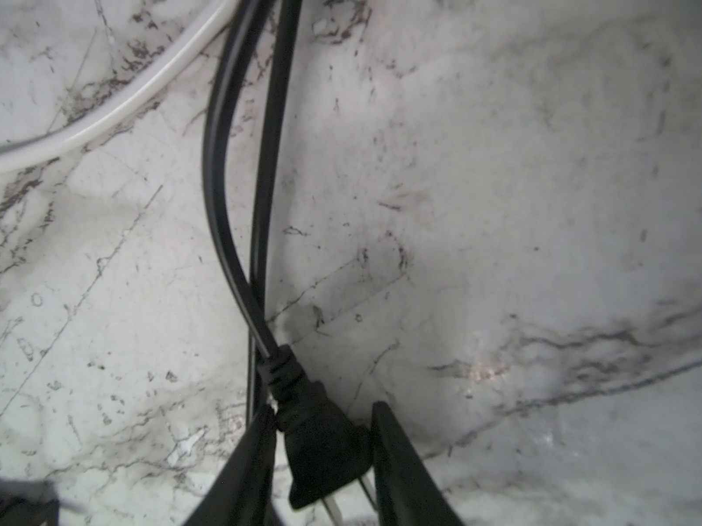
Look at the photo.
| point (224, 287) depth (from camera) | 0.100 meters |
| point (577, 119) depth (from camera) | 0.082 meters |
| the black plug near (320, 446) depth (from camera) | 0.087 meters |
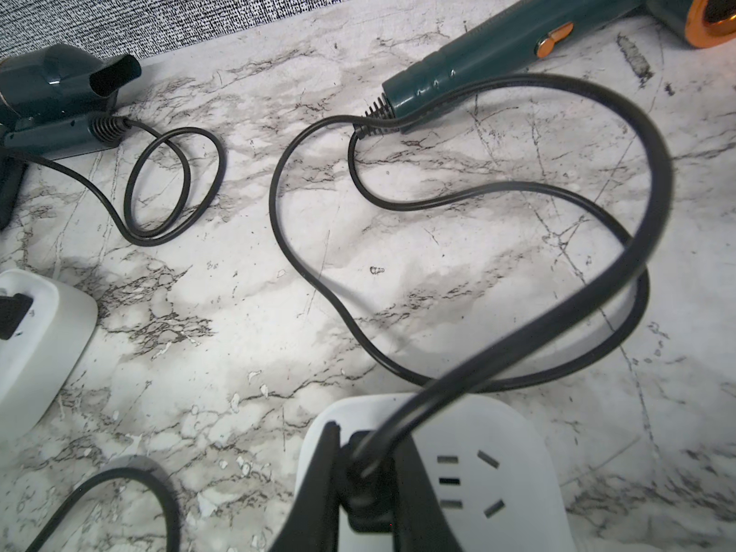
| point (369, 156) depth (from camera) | 0.224 meters |
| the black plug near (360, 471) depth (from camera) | 0.073 meters |
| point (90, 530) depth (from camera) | 0.176 meters |
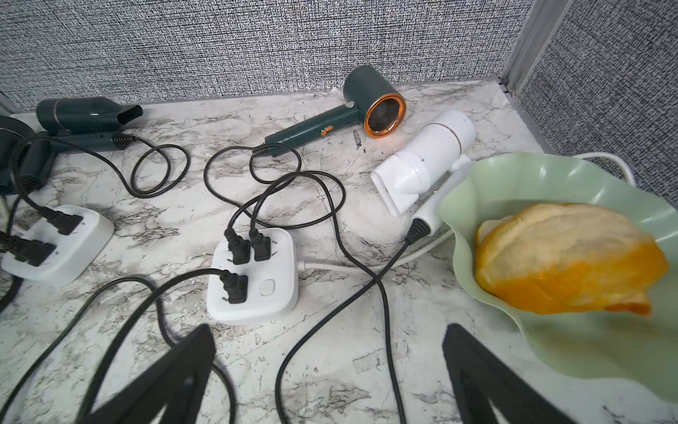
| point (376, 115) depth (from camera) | 0.402 meters |
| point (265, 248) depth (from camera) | 0.277 meters |
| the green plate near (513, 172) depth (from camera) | 0.297 meters |
